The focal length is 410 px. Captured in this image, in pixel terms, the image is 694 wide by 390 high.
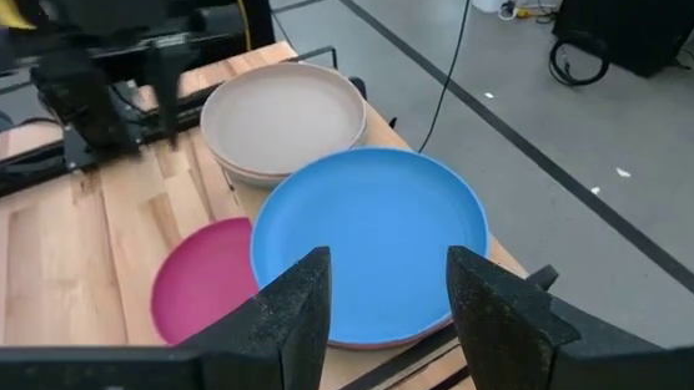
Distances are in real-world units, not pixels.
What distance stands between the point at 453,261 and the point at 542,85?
2.520 meters

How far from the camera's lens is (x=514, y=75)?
235.3 centimetres

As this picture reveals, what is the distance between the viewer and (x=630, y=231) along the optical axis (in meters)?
1.606

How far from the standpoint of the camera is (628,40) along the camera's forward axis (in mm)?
2244

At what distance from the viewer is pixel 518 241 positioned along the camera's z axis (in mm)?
1607

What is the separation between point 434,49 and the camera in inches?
101.92

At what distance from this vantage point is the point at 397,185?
0.404 meters

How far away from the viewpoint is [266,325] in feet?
0.209

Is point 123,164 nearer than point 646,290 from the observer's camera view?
Yes

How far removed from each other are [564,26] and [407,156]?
2646 mm

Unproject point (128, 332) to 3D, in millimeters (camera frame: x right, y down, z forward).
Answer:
(-272, 173, 507)

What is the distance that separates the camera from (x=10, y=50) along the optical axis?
0.828 ft

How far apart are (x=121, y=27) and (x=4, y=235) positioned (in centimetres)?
55.9

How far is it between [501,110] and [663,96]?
90.9 cm

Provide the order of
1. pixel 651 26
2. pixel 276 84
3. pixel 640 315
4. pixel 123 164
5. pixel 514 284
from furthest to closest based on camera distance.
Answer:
pixel 651 26 > pixel 640 315 > pixel 123 164 > pixel 276 84 > pixel 514 284

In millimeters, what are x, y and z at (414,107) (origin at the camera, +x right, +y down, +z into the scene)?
(370, -483, 2214)

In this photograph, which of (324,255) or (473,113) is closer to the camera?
(324,255)

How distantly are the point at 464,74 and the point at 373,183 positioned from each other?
2.216m

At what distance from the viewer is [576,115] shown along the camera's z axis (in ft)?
6.856

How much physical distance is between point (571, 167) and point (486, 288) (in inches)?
80.59

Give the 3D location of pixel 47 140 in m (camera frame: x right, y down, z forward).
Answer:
(-0.554, -0.099, 0.747)

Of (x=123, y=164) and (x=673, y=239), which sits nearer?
(x=123, y=164)

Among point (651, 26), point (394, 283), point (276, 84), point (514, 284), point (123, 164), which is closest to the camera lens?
point (514, 284)
